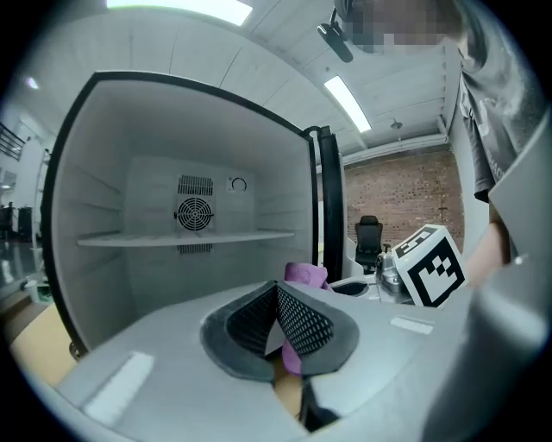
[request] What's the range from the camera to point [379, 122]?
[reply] 160.4 centimeters
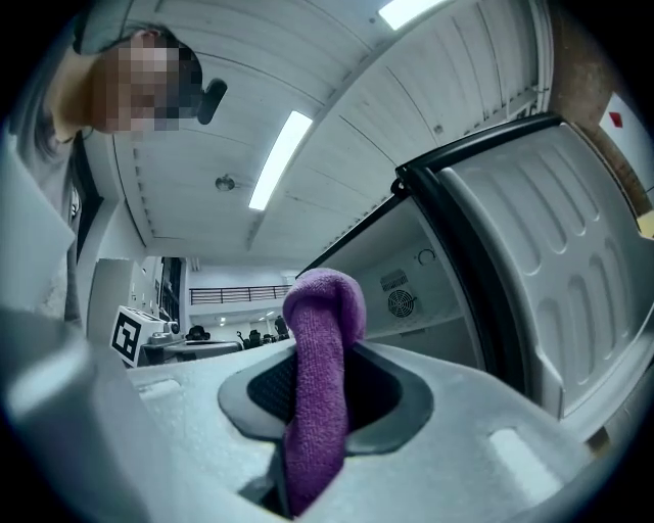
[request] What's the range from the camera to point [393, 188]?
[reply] 20.1 centimeters
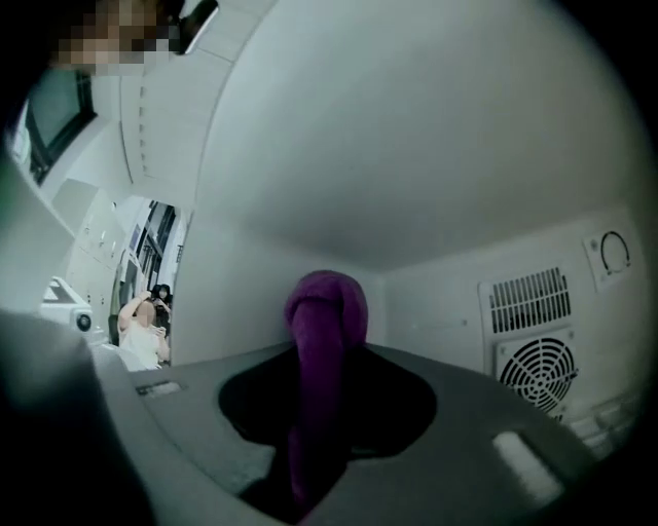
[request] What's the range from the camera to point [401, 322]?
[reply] 16.7 centimeters
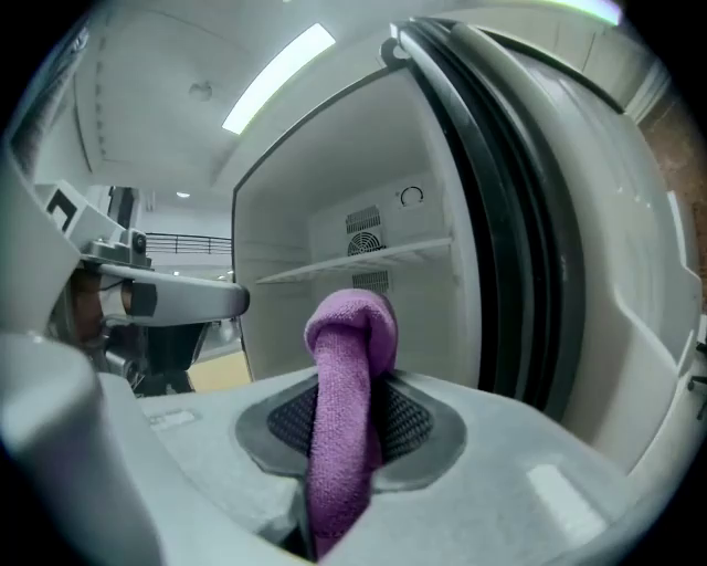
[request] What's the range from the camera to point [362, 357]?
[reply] 7.7 centimeters
